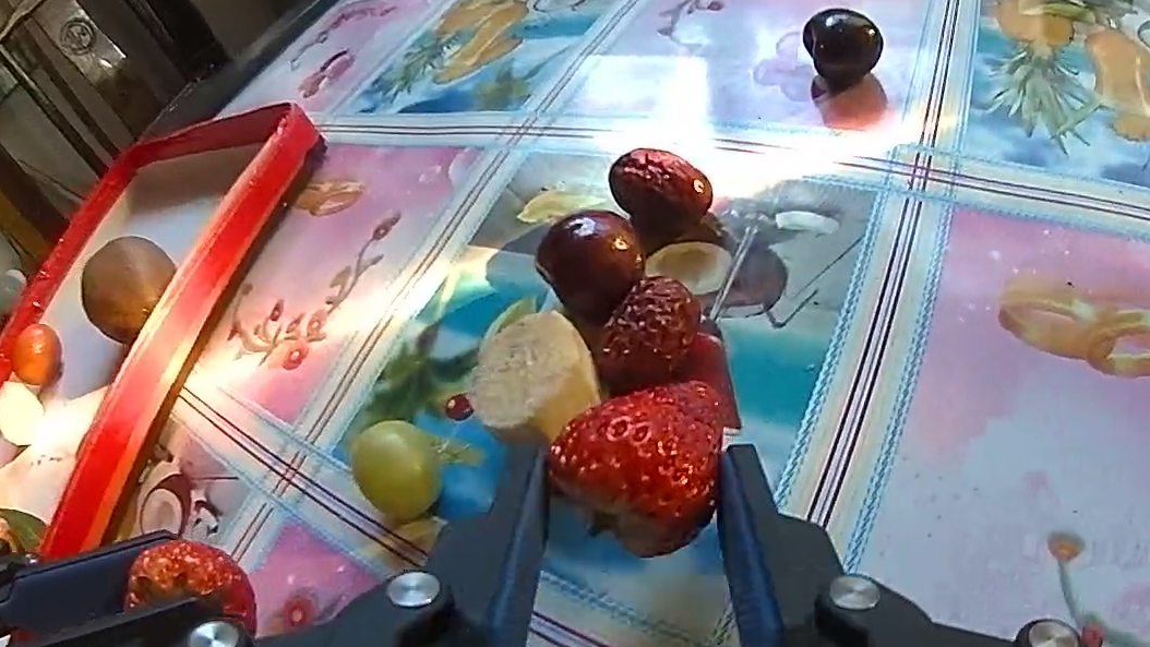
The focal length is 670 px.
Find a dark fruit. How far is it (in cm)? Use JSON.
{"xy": [590, 256], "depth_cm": 16.4}
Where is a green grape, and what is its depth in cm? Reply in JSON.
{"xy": [396, 468], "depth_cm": 14.7}
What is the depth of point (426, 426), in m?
0.17
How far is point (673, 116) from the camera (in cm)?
22.2
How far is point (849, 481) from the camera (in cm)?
13.2
